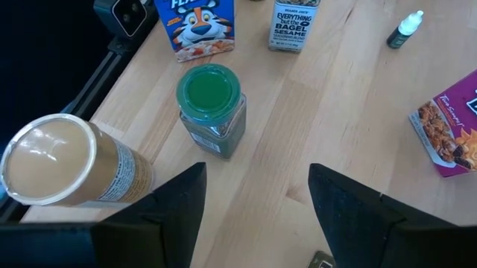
If the end effector wanted to touch the small dropper bottle at (408, 26), how should it shift along each of its own axes? -> right: 0.182 meters, up: 0.074 meters, forward: 0.200 meters
how much further forward from fingertips to the green-lidded jar at (211, 97) -> 0.066 meters
Compute the x-y correction (end-effector frame, no approach) needed to point the gripper at the green-lidded jar at (211, 97). -> left: 0.028 meters, up: 0.021 meters
